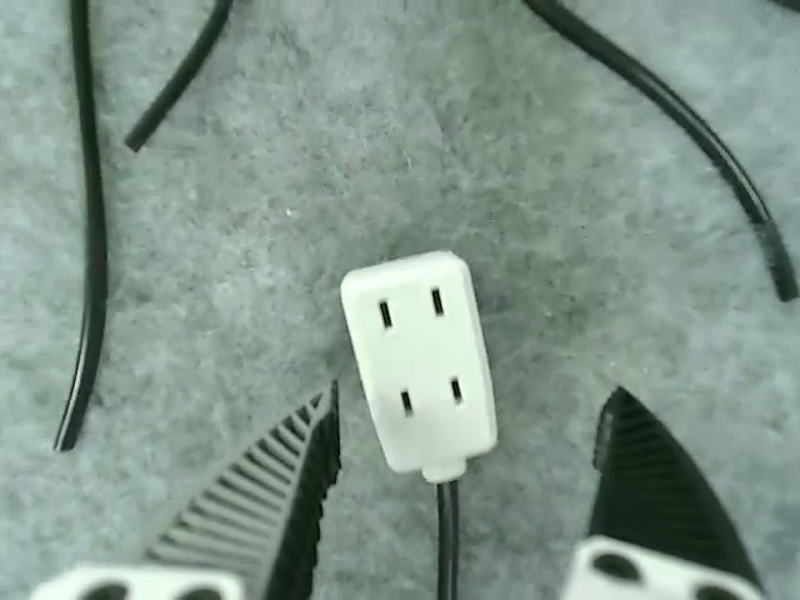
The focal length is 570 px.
Q: Need to know how long the white plastic outlet block seen at <419, 356> is before moving on. [cm] Number only.
A: 5.3
Q: Tell me if the white plastic outlet block seen at <419, 356> would slide into a 1 centimetre opening without touching the sides. Reply YES or NO.
A: NO
